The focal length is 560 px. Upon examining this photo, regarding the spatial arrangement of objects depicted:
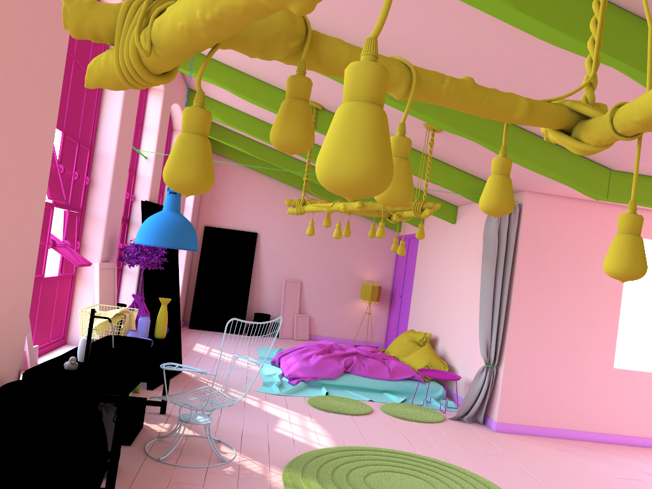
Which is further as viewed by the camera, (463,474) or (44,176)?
(463,474)

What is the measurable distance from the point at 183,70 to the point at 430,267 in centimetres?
554

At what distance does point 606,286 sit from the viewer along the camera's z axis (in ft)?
22.9

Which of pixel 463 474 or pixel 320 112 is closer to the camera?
pixel 463 474

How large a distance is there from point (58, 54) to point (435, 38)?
2.56 m

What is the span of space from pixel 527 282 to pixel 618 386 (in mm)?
1751

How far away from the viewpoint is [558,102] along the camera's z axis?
169 cm

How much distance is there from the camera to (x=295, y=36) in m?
1.26

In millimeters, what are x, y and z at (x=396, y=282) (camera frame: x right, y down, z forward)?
(1570, 693, 12485)

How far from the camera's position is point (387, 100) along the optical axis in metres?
4.95

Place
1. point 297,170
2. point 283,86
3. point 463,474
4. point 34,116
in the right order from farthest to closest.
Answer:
point 297,170 > point 283,86 > point 463,474 > point 34,116

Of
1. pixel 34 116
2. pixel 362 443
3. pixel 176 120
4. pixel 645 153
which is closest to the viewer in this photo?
pixel 34 116

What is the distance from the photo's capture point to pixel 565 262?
691 cm

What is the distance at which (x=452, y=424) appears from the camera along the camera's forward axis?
6.87 meters

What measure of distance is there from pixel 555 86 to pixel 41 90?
345 cm

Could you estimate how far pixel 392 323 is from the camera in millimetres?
12392

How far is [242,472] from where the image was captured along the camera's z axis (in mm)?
4505

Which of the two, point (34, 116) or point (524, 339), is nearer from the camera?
point (34, 116)

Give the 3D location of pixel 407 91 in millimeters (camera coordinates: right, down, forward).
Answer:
(201, -395, 1397)

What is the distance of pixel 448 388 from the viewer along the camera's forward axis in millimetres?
8505

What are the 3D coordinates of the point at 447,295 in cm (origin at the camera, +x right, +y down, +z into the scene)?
(195, 72, 910)

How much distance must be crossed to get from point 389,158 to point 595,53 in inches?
50.7

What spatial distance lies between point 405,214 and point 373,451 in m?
2.57
